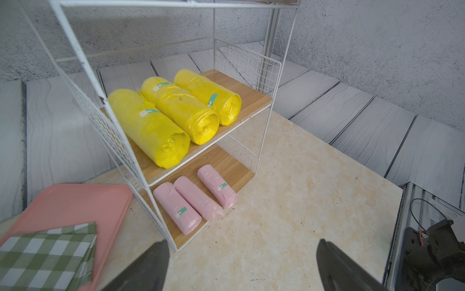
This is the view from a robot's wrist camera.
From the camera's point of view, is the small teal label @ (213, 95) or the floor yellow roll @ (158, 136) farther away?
The small teal label.
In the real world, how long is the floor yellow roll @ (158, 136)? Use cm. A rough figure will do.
14 cm.
